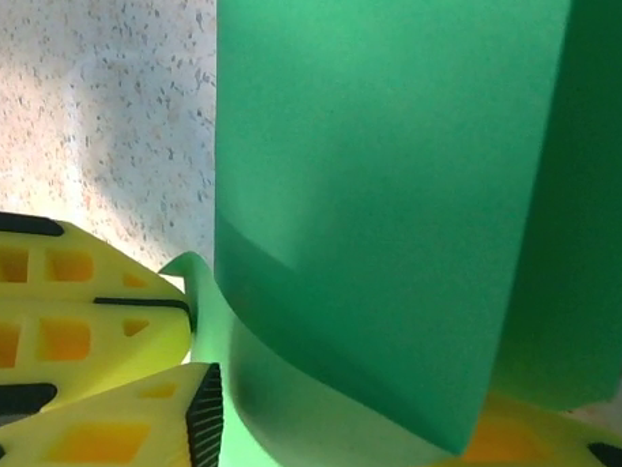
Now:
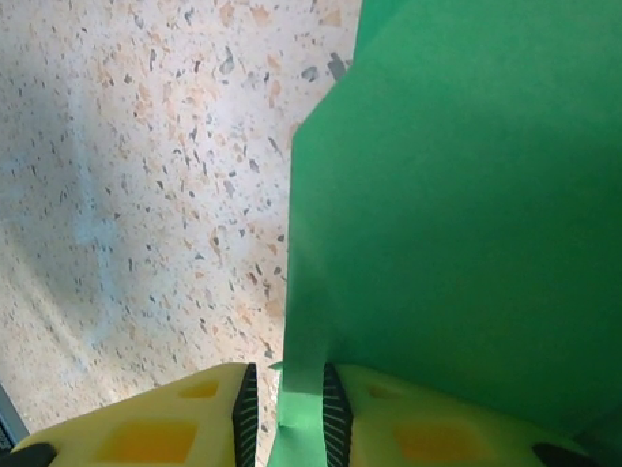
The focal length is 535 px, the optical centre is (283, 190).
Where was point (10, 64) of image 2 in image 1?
[5, 16]
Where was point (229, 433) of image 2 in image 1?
on the gripper
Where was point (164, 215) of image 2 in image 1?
[107, 84]
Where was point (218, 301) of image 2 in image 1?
[141, 134]
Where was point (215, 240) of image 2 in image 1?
[138, 84]
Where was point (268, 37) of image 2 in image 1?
out of view
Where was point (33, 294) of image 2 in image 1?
hidden
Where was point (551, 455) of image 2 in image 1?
on the gripper
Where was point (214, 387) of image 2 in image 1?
on the gripper
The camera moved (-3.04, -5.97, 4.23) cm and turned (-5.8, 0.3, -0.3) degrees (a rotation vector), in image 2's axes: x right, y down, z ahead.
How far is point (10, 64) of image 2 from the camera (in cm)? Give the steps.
Same point in image 1: (5, 16)
Lens distortion: small
With the camera's turn undone = (5, 16) rotated by (5.8, -0.3, 0.3) degrees = (-9, -48)
Parallax in y = -48 − 64 = -112 px
Pixels from centre = -48 − 190 = -238 px
Depth = (focal length × move down − pixels from centre × move ahead) / parallax = (535 × (-5.97) − (-238) × 4.23) / (-112) = (-3193.95 − (-1006.74)) / (-112) = -2187.21 / (-112) = 19.5 cm
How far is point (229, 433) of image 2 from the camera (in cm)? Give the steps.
Same point in image 1: it moves with the camera, so can't triangulate
Estimated depth ≈ 6.5 cm
